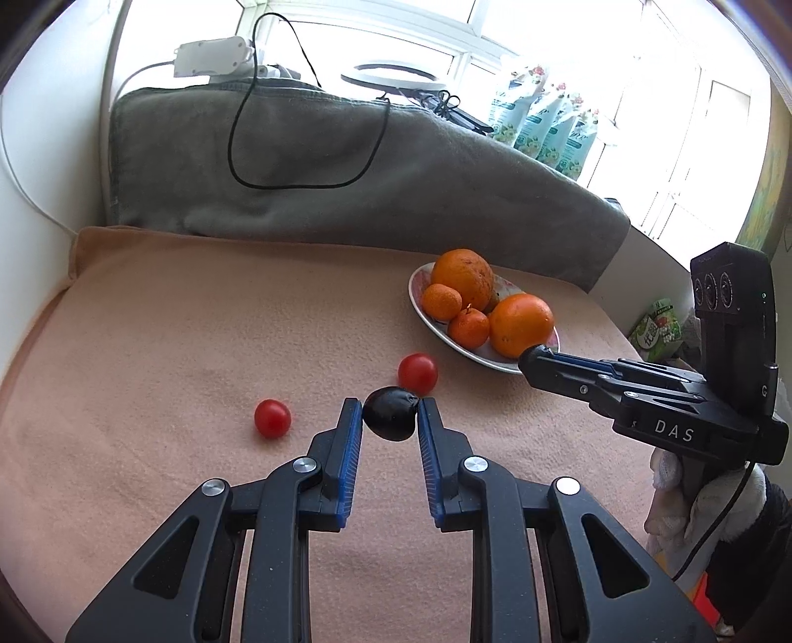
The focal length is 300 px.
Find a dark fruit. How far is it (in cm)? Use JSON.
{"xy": [391, 407], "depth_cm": 11.8}
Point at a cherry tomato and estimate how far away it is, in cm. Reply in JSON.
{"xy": [416, 369], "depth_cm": 23.1}
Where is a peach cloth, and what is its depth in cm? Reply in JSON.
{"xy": [133, 389], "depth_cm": 16.1}
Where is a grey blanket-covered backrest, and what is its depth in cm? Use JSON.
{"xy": [438, 188], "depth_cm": 32.5}
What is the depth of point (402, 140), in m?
0.291
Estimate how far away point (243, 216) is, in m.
0.305
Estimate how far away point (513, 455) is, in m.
0.210
